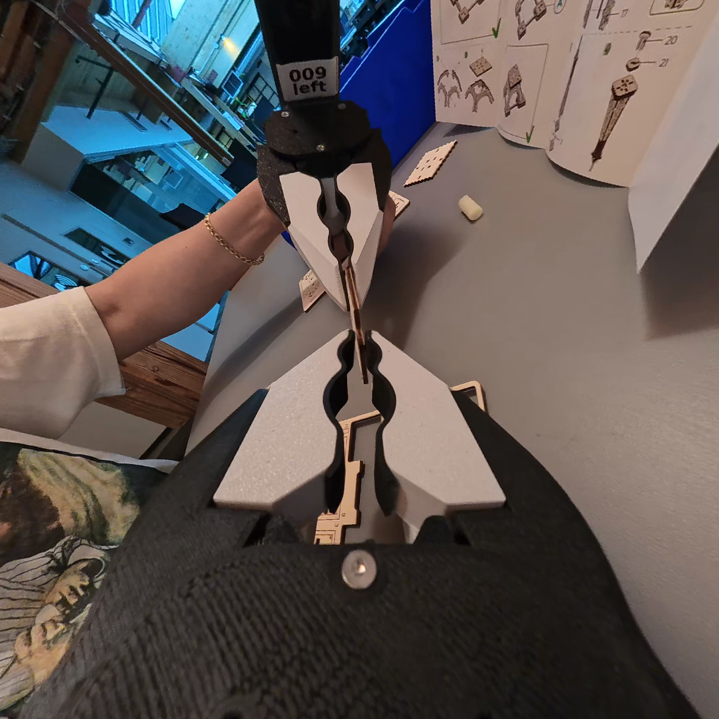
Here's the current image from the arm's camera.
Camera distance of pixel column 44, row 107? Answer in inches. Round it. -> 145 inches.
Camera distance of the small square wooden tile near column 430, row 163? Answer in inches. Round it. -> 13 inches.
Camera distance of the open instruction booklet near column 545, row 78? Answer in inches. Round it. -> 8 inches.
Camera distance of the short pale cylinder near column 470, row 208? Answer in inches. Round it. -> 9 inches.
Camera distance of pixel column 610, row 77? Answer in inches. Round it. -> 6 inches.
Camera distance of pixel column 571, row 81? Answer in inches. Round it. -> 7 inches.
